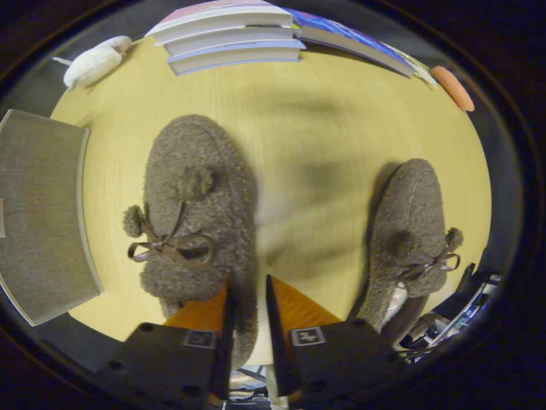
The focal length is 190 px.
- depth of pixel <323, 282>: 6.7 inches
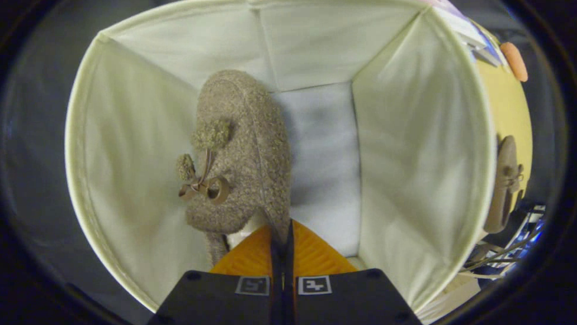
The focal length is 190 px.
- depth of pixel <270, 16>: 2.9 inches
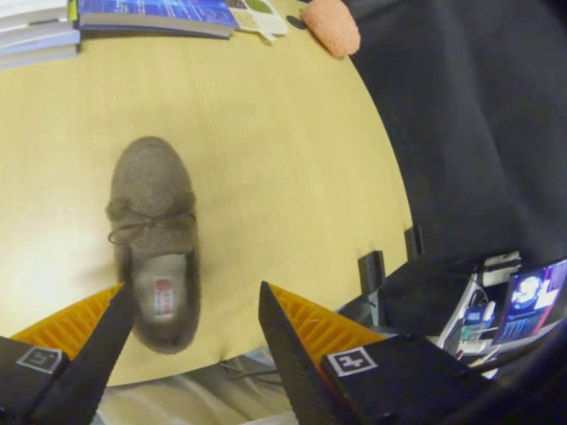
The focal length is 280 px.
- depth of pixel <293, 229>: 14.7 inches
